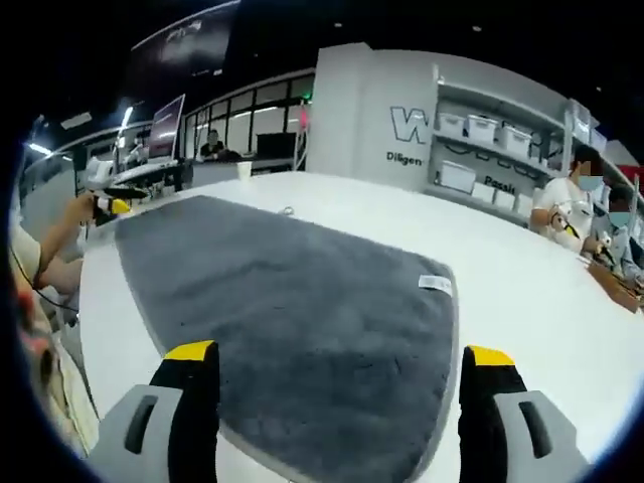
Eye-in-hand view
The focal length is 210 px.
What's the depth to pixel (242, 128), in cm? Approximately 395.6 cm
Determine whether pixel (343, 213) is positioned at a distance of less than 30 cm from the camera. No
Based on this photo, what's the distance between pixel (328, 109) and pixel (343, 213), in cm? Approximately 267.0 cm
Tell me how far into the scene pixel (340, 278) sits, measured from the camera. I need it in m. Approximately 0.252 m
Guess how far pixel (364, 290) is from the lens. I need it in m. Approximately 0.233 m
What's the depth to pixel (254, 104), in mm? Approximately 3593 mm
